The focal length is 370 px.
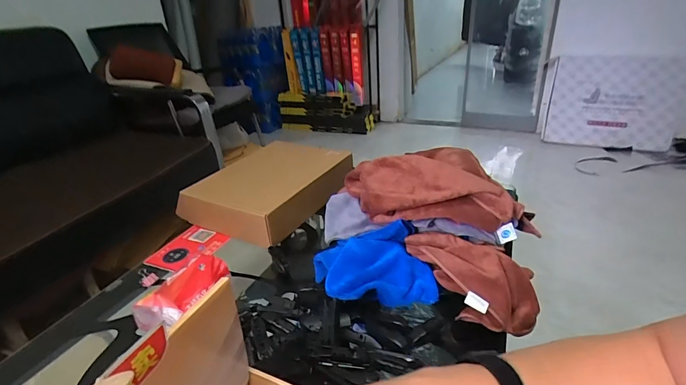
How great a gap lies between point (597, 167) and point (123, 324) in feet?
8.71

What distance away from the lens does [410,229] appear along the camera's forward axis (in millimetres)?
625

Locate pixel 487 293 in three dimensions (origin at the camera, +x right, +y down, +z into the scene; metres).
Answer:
(0.212, 0.148, 0.546)

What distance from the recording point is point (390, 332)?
1.770ft

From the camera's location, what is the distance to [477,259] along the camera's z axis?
57.5cm

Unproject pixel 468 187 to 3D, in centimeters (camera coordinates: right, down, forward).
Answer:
(20.4, -0.8, 60.3)

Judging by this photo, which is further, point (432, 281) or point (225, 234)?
point (225, 234)

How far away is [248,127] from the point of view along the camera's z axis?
2.64m

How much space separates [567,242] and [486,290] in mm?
1342

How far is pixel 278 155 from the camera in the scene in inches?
42.70

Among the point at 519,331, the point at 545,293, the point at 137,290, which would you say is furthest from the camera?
the point at 545,293

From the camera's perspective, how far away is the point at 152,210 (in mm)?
1305

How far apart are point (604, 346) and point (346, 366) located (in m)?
0.29

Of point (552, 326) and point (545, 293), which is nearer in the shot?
point (552, 326)

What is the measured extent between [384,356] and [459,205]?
0.27 metres

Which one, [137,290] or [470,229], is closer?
[470,229]

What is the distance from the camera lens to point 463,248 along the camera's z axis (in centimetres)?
59.2

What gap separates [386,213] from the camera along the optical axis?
602 mm

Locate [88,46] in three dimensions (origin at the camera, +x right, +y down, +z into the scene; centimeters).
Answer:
(-138.6, -79.9, 202.5)

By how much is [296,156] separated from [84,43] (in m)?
1.71

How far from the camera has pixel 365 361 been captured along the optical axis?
19.07 inches

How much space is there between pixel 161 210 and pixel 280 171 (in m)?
0.50

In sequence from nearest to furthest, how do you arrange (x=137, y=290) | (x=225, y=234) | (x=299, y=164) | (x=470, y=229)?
(x=470, y=229) < (x=137, y=290) < (x=225, y=234) < (x=299, y=164)
